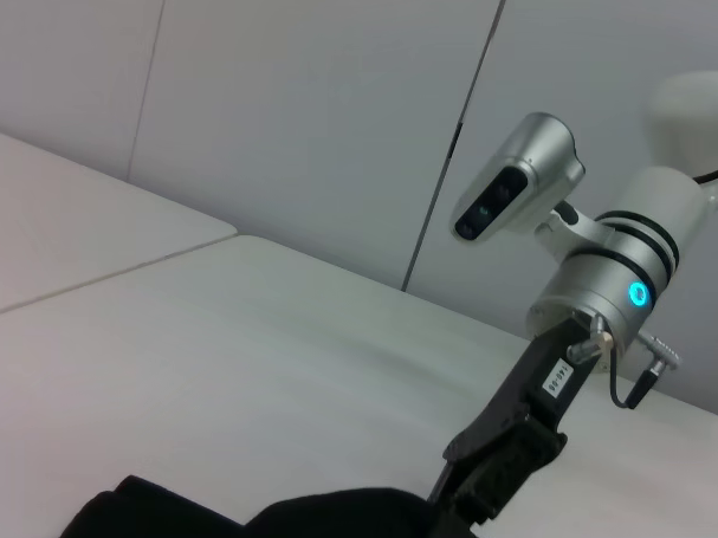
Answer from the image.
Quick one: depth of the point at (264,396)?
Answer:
49.4 centimeters
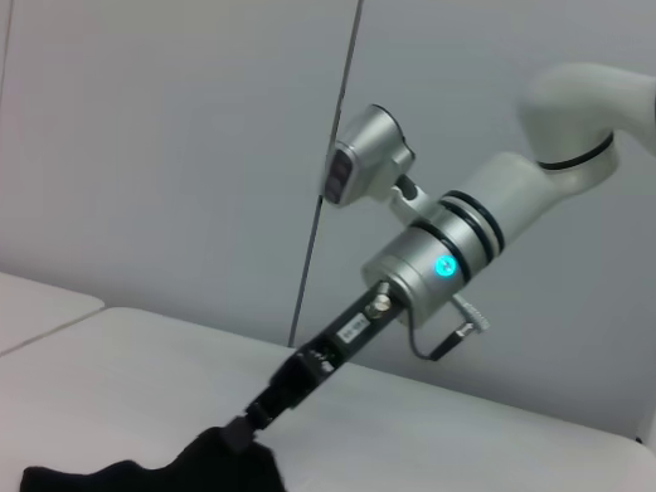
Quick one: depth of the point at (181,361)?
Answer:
70.5 centimeters
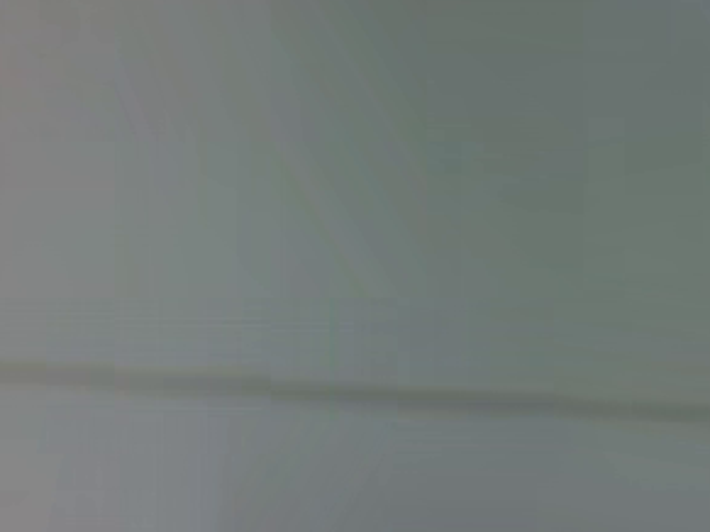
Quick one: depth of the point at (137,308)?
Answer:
36.3 centimeters
